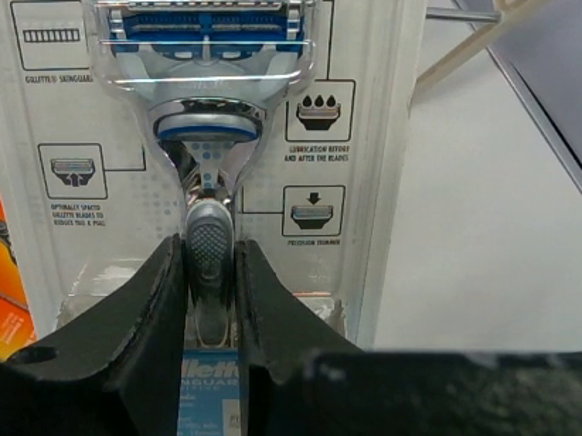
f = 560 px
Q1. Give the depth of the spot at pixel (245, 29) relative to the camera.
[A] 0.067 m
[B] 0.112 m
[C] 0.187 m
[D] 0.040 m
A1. B

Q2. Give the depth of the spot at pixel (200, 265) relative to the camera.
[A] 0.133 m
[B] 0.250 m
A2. A

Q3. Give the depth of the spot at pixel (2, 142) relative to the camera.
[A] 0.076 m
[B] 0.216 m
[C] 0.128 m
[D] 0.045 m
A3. C

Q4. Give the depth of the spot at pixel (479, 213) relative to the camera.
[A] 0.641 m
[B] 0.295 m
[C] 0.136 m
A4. A

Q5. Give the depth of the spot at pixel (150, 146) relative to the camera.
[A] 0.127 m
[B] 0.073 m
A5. A

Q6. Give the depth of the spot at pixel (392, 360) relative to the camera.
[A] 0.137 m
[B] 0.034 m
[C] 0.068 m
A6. B

